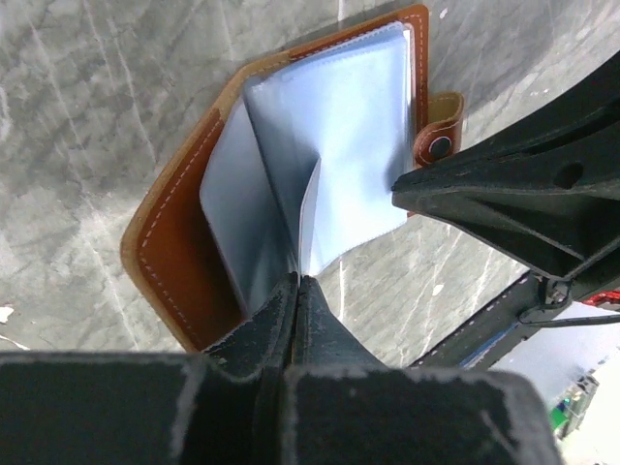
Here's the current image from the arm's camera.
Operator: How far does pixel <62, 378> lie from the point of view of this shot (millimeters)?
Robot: Around 33 millimeters.
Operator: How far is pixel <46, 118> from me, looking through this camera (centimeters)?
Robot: It's roughly 12.3 centimeters from the lens.
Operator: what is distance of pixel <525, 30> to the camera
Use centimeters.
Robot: The depth is 19.4 centimeters.
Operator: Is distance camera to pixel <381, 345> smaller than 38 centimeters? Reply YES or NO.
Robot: YES
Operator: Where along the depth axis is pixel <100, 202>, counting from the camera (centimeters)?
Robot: Somewhere near 14.5 centimeters.
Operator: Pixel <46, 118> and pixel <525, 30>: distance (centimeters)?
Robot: Around 20.2 centimeters, point to point.
